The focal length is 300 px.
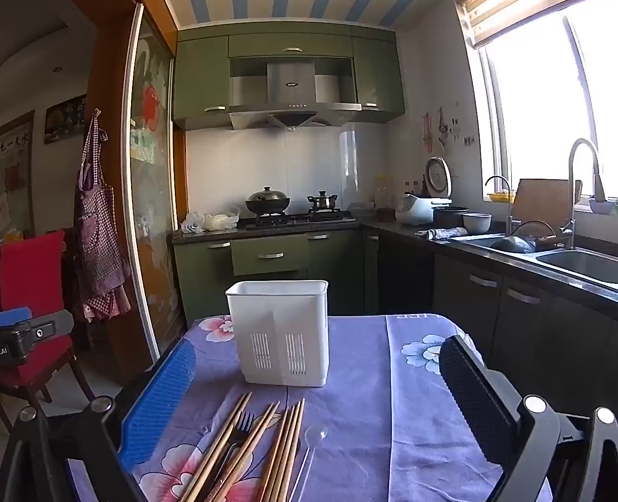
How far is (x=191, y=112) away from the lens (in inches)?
72.34

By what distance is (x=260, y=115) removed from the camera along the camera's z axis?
1938 mm

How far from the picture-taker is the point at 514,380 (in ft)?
2.223

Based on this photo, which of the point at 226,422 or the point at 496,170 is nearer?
the point at 226,422

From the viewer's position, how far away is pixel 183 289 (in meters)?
1.877

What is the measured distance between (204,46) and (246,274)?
67.04 inches

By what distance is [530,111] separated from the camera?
1125 mm

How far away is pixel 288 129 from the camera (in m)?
2.179

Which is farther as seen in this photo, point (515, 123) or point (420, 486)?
point (515, 123)

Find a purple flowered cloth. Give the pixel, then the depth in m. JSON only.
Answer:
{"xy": [389, 424], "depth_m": 0.327}

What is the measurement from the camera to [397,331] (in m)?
0.589

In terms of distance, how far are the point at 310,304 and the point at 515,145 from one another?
159.3 centimetres

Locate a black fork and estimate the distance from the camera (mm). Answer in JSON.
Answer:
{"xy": [231, 444], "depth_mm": 304}

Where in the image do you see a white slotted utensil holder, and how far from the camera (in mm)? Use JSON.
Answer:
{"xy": [280, 333], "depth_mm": 410}

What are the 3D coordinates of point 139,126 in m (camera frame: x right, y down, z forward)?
(-0.914, -0.675, 1.334)

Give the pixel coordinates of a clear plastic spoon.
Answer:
[309, 454]

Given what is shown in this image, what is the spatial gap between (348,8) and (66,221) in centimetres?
299.4

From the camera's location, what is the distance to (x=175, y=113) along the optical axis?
5.960ft

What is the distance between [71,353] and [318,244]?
1.613 meters

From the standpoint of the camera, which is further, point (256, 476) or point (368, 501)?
point (256, 476)

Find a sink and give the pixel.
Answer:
(589, 264)

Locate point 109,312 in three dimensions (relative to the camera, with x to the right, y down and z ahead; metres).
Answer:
(-1.016, 0.305, 1.261)
